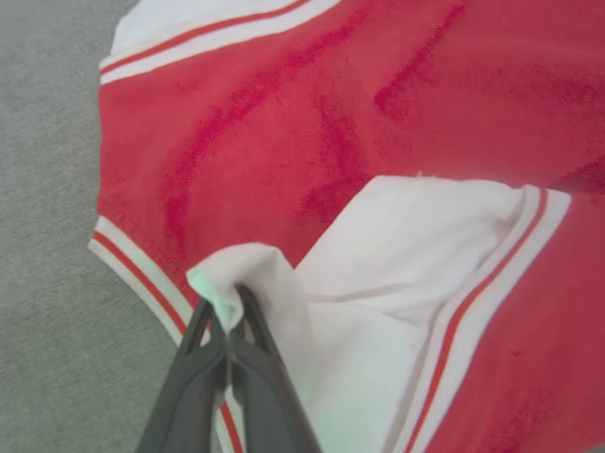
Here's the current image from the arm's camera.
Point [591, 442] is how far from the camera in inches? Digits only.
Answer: 6.8
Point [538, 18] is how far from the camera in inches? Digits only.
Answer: 8.2
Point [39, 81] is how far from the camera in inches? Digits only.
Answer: 8.6
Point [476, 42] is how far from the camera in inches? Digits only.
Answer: 7.7
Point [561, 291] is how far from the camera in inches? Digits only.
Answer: 7.1
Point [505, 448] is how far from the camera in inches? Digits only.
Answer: 6.7
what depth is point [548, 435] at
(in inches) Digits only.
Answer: 6.7
